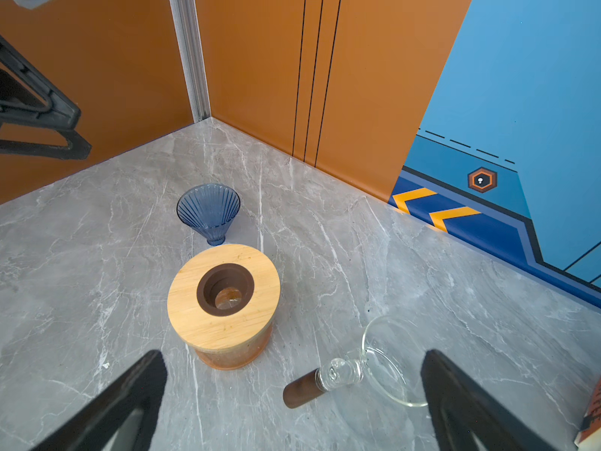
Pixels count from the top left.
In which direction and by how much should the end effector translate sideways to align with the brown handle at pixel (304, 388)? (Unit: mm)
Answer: right by 9 mm
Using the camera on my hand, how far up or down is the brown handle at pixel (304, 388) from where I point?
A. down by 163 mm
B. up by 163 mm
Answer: A
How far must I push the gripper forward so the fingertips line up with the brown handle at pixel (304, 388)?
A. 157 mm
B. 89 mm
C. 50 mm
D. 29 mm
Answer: B
